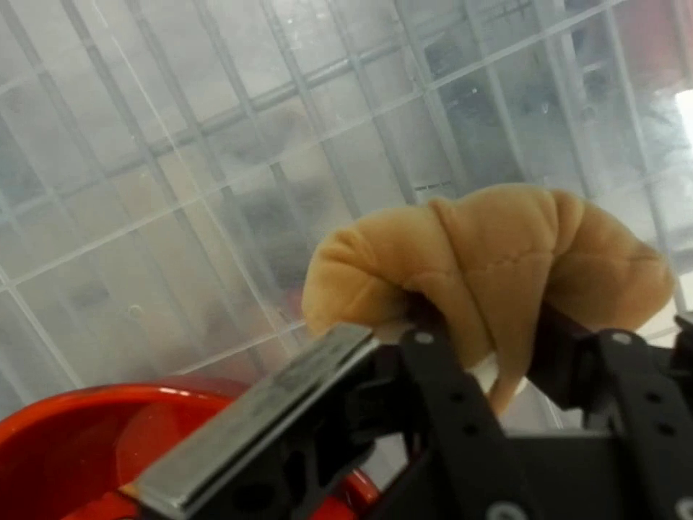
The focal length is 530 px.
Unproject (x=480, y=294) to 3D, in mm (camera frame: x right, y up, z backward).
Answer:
(36, -9, -140)

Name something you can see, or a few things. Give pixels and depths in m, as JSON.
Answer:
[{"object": "brown plush toy", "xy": [497, 245], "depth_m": 0.140}]

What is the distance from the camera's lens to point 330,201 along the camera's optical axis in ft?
0.661

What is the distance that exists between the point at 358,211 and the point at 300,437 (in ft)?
0.378

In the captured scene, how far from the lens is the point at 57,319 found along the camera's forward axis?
0.229 m

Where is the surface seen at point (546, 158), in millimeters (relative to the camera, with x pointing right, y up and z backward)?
(73, 37, -189)

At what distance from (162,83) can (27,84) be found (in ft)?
0.160

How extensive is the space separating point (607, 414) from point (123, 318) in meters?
0.192

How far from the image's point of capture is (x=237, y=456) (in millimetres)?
89

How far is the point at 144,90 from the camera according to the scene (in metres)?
0.195

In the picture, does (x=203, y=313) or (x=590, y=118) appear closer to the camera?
(x=590, y=118)

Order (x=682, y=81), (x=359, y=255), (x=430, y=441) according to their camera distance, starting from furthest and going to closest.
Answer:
(x=682, y=81)
(x=359, y=255)
(x=430, y=441)

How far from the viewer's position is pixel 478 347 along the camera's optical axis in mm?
139

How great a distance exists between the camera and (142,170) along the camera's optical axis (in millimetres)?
205

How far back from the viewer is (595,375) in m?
0.101

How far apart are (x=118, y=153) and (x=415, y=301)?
0.128m

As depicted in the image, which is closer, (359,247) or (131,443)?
(359,247)

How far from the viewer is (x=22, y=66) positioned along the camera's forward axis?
0.644 feet
